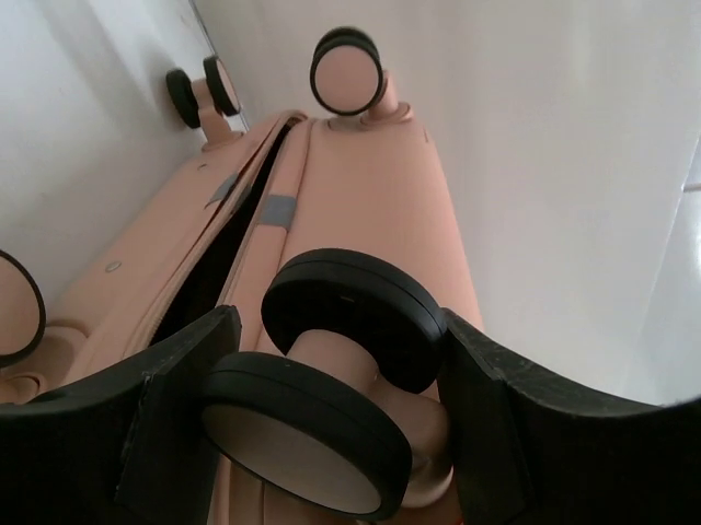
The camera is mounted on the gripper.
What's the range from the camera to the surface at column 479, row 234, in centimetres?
65.7 cm.

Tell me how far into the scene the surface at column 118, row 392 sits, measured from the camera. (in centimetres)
7.5 cm.

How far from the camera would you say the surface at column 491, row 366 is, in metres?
0.090 m.

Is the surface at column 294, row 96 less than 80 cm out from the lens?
Yep.

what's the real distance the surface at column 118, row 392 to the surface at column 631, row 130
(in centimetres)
62.2 cm.

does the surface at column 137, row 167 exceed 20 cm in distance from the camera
Yep.

